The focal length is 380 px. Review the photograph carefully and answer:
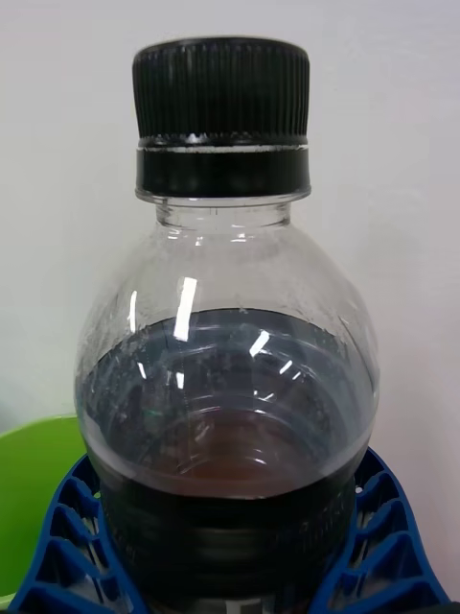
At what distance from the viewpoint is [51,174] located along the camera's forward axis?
0.959 ft

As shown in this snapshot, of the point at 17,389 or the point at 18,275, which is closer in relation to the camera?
the point at 18,275

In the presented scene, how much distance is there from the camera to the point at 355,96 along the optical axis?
0.20 metres

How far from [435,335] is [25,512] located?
36.3 centimetres

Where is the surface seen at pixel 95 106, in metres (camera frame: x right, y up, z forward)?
(-0.089, 0.139, 0.255)

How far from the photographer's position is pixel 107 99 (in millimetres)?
249

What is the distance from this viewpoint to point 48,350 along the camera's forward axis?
382 mm

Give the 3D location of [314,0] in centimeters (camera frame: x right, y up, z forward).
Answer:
(4.7, 16.3, 19.6)

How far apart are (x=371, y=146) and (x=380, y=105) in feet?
0.07

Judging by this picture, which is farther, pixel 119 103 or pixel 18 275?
pixel 18 275

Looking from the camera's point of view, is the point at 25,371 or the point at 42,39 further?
the point at 25,371

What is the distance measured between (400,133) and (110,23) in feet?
0.62

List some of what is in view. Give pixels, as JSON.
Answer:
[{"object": "PET bottle", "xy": [224, 385]}]

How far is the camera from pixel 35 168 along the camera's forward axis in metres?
0.30

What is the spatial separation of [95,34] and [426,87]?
0.20 m

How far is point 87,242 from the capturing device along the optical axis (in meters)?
0.30

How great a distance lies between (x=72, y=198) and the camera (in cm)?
29.1

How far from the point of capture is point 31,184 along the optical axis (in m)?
0.30
